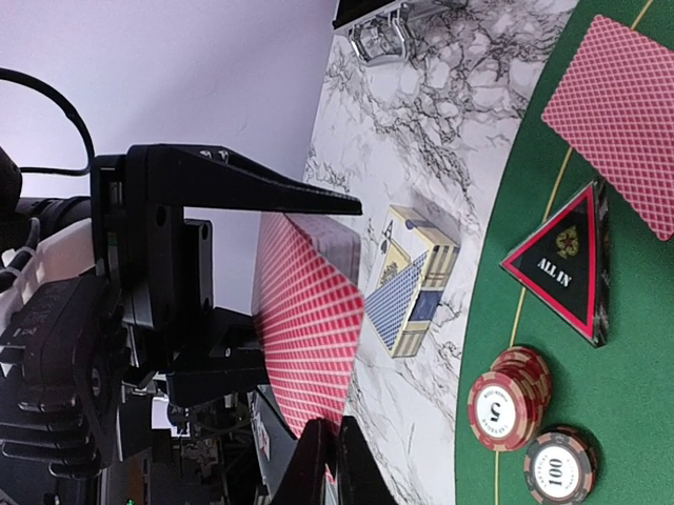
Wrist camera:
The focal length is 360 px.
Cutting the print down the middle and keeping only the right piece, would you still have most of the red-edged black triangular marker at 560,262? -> yes
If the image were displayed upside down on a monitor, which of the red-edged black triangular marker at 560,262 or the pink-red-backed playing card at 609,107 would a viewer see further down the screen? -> the pink-red-backed playing card
